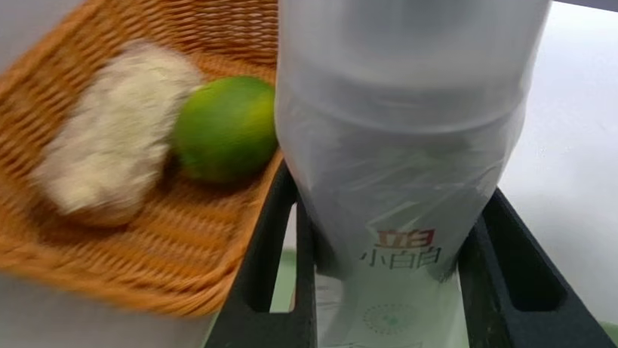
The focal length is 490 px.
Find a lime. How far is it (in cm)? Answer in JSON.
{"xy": [226, 127], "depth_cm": 30.2}
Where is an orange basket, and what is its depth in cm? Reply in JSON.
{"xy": [84, 237], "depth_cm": 31.1}
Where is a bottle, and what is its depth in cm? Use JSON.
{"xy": [402, 131], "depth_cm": 9.7}
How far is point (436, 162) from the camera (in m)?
0.101
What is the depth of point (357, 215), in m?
0.112
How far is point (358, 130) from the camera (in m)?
0.099
